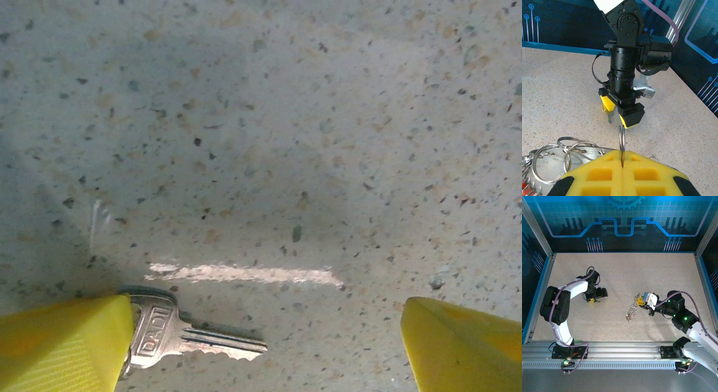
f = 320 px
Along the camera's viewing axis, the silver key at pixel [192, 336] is 10.4 cm out.
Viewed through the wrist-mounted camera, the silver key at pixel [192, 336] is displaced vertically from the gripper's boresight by 1.6 cm down.
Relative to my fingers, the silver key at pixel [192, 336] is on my left.
